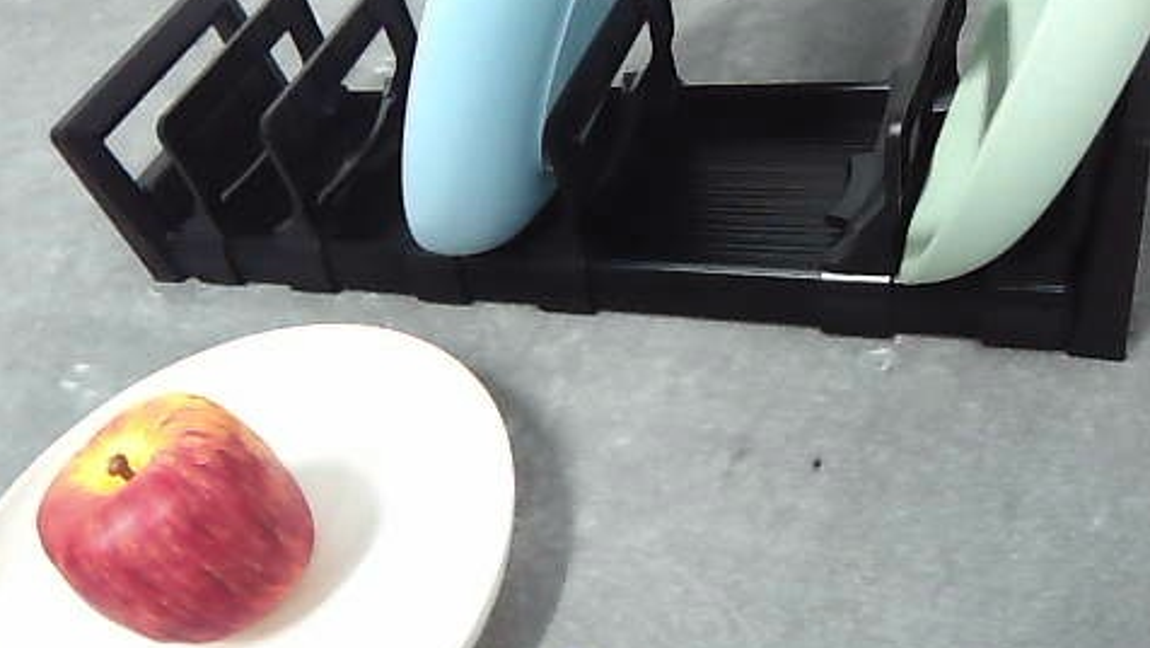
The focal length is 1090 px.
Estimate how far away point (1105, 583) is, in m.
0.29
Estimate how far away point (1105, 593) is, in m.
0.28
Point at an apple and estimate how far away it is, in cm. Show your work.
Location: (177, 523)
Edge pixels: (92, 439), (266, 613)
Apparent size = sqrt((266 - 92)^2 + (613 - 439)^2) = 246 px
True size ≈ 7.4 cm
Depth = focal length * true size / apparent size = 1090 * 7.4 / 246 = 32.8 cm
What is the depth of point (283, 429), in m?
0.40
